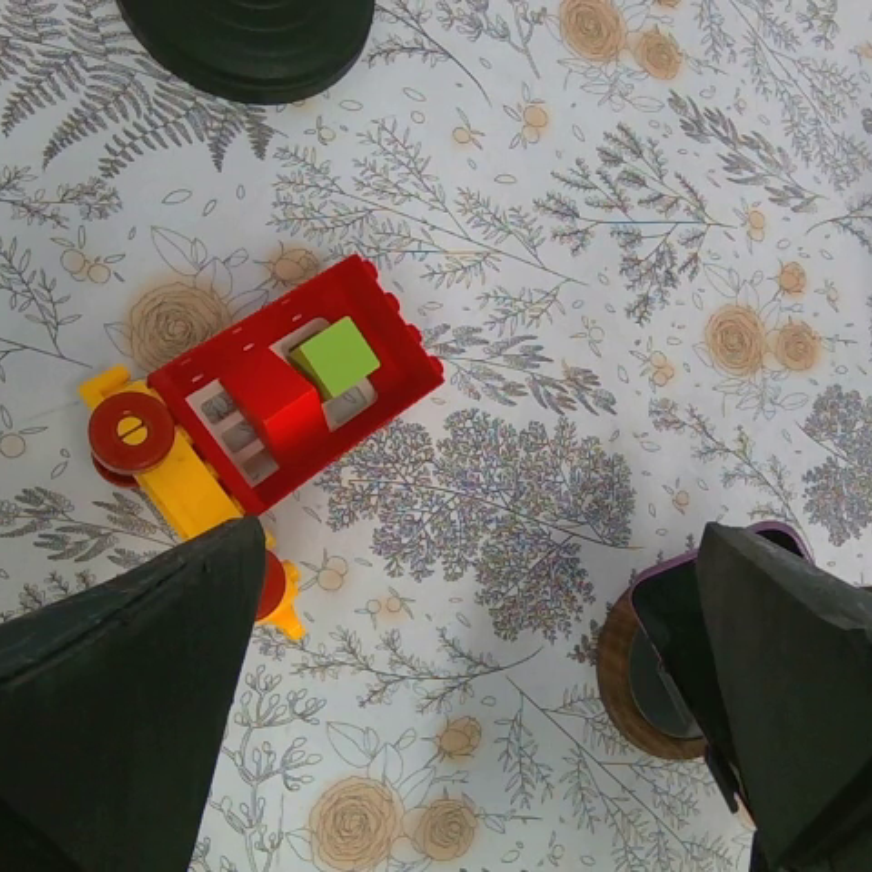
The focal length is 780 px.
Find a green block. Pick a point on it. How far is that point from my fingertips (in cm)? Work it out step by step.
Where the fingertips would meet: at (479, 542), depth ~ 14.9 cm
Green block: at (335, 358), depth ~ 31.4 cm
Forward = object depth - fingertip depth = 31.4 - 14.9 = 16.5 cm
Right of the fingertips ~ -6.0 cm
Down from the fingertips ~ -5.3 cm
Distance = sqrt(forward**2 + right**2 + down**2) = sqrt(16.5**2 + (-6.0)**2 + (-5.3)**2) = 18.3 cm
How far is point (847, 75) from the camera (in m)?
0.470
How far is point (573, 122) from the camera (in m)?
0.399
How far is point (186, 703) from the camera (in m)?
0.113
